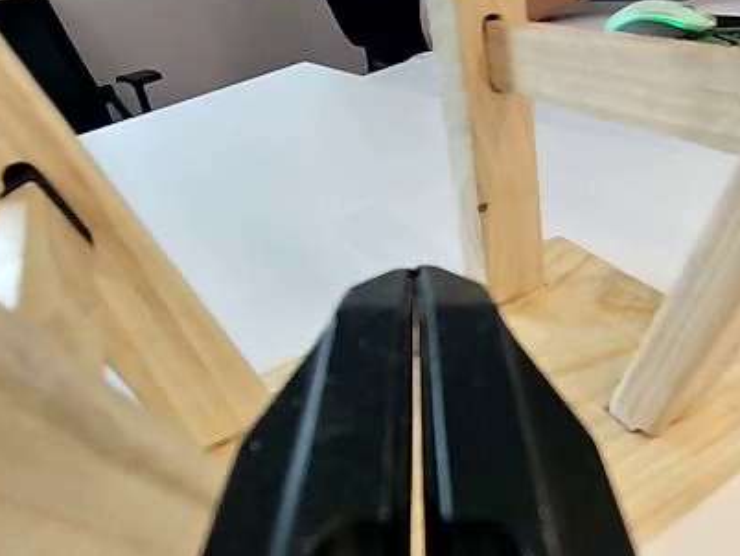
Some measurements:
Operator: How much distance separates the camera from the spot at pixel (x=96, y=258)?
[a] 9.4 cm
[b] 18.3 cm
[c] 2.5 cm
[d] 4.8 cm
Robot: b
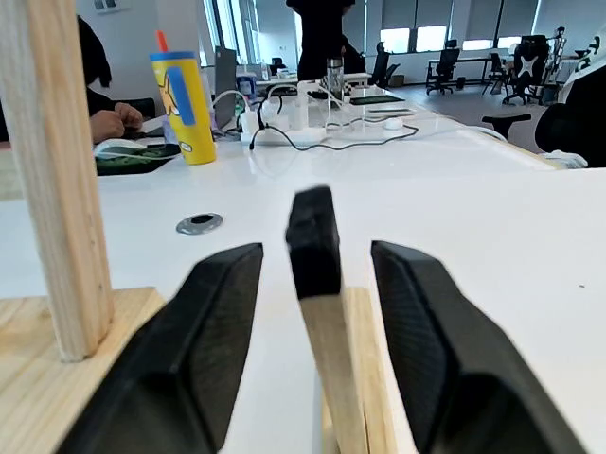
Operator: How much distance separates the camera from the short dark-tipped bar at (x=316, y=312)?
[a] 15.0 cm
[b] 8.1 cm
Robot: b
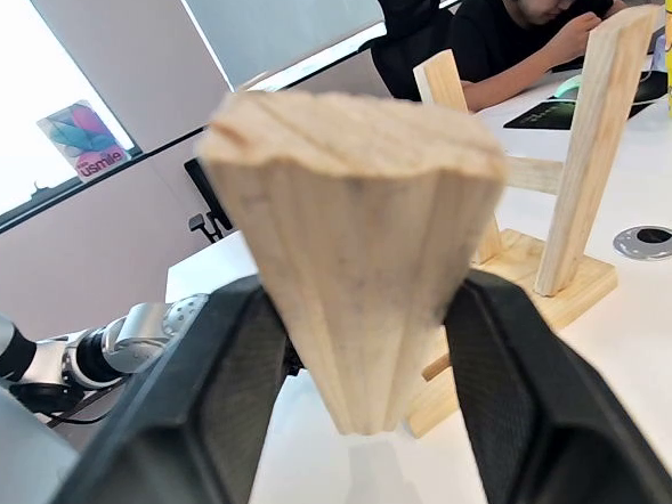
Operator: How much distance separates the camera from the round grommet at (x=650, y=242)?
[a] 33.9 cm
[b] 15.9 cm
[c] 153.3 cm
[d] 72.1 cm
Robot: a
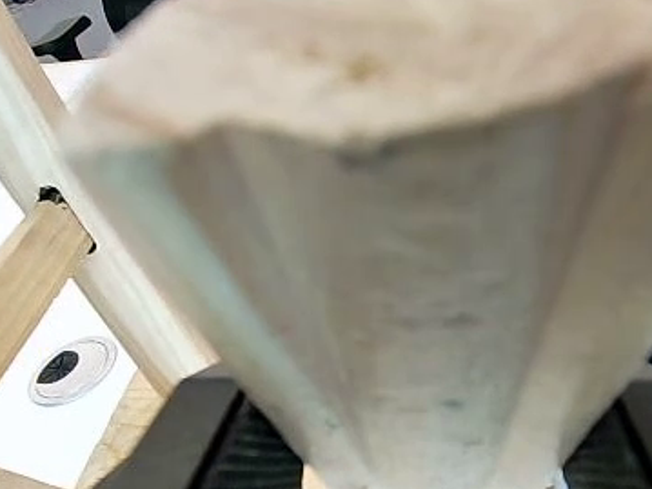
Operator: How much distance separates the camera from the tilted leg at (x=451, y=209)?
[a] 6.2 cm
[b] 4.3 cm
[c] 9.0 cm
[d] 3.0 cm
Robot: b
